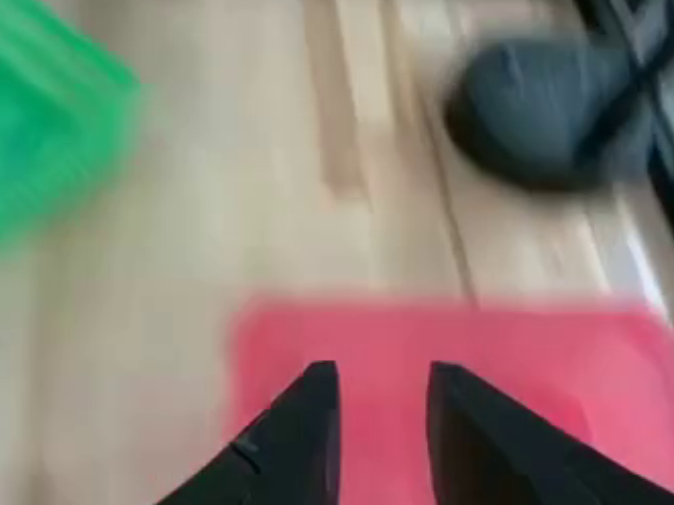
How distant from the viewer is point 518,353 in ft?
1.010

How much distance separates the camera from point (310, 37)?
44.3 cm

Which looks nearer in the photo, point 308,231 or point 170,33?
point 308,231

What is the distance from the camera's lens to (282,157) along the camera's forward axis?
0.384 m

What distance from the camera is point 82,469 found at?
0.274 m

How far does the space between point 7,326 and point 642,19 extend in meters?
0.463

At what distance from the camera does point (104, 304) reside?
1.041ft

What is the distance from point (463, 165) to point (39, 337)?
254 mm

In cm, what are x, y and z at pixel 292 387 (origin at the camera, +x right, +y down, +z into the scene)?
(-0.6, 1.9, 9.3)

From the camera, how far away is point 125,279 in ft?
1.070

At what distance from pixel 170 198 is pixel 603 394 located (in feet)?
0.804

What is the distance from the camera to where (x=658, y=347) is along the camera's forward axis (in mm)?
317

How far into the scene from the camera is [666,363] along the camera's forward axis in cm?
32.9

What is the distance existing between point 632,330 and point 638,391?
0.045 m

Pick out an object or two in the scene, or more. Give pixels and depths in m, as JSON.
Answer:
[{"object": "pink bin", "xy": [387, 410], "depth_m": 0.311}]

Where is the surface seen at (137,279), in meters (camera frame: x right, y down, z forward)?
(-0.099, 0.014, 0.327)

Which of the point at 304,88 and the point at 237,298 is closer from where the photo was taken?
the point at 237,298

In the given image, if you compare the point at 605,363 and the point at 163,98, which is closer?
the point at 605,363
